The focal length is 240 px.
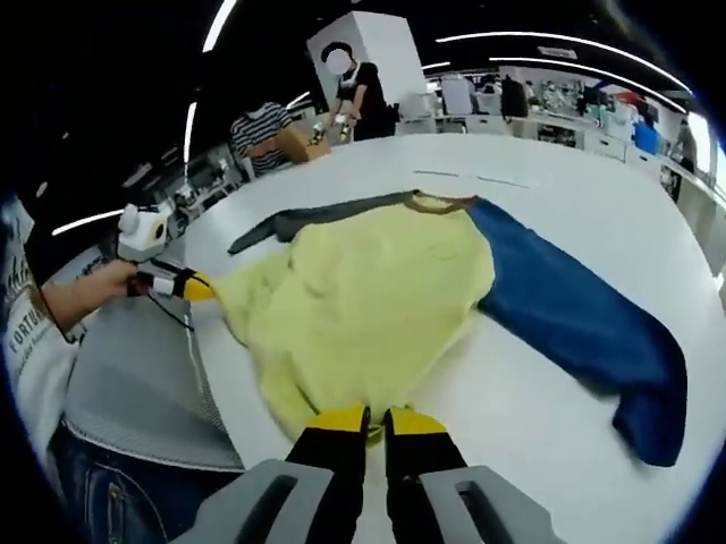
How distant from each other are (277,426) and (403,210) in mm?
324

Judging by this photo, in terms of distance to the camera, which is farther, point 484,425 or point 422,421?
point 484,425

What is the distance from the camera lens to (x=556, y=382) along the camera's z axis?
0.403 feet

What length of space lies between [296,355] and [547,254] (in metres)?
0.279

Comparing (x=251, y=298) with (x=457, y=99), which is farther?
(x=457, y=99)

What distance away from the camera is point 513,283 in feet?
0.669

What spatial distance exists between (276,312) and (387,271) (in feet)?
0.406

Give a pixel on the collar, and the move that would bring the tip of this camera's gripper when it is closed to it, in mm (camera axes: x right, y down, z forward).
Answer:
(437, 204), offset (90, -196, 221)

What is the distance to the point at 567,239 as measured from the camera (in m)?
0.227

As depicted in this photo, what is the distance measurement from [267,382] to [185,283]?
20.6 cm

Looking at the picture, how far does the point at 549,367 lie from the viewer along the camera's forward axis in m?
0.133

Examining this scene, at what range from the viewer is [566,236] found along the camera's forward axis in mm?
231

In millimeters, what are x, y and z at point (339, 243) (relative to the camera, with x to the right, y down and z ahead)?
(-44, -68, 315)

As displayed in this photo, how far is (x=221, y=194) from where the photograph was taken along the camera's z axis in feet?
13.821

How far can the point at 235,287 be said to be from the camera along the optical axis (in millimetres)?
293

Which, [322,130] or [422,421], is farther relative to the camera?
[322,130]

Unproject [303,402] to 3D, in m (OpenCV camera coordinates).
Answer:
(-0.050, 0.079, 0.158)

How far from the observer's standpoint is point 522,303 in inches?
7.29
